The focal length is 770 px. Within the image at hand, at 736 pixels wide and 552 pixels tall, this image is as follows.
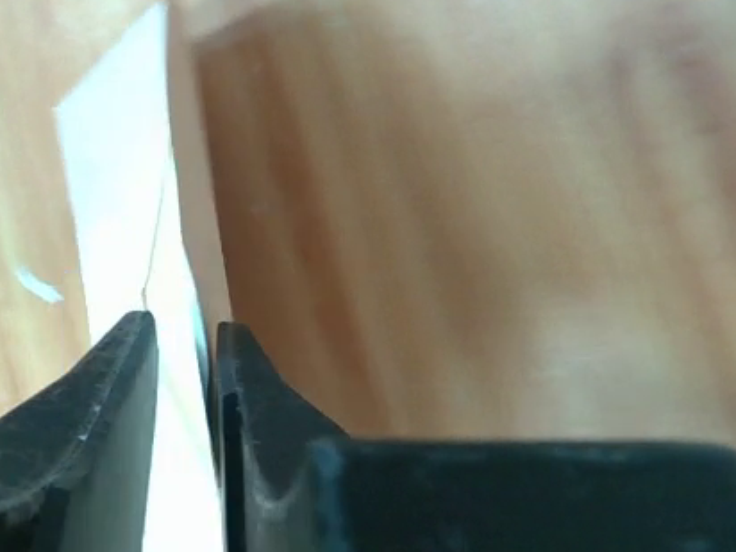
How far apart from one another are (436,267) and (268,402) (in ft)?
0.312

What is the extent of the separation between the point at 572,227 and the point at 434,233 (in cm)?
3.2

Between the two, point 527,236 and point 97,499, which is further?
point 527,236

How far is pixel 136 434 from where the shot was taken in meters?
0.115

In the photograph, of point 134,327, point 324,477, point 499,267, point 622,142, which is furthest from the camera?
point 499,267

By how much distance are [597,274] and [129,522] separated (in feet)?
0.347

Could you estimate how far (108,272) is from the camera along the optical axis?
0.256 meters

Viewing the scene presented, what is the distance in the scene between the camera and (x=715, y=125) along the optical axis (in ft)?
0.486

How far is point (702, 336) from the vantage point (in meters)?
0.158

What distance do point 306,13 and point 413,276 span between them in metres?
0.072

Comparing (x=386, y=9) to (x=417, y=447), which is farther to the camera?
(x=386, y=9)

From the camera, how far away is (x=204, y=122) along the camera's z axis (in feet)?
0.732

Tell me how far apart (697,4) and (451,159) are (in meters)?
0.056

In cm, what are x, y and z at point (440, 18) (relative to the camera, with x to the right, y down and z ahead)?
(1.5, -5.7, 17.3)

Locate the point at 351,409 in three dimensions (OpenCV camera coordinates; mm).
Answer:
(-6, 36, 215)

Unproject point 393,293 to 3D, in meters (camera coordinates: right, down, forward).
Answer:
(0.006, 0.004, 0.197)

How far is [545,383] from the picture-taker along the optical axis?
17.9 centimetres

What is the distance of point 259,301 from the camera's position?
0.743 ft

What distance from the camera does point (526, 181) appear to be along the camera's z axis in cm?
17.1

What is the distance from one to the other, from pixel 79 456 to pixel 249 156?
5.83 inches

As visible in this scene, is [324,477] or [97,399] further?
[97,399]

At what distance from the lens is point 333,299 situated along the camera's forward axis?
209 mm

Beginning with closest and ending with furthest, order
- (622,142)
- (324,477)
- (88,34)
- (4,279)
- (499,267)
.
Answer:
1. (324,477)
2. (622,142)
3. (499,267)
4. (88,34)
5. (4,279)
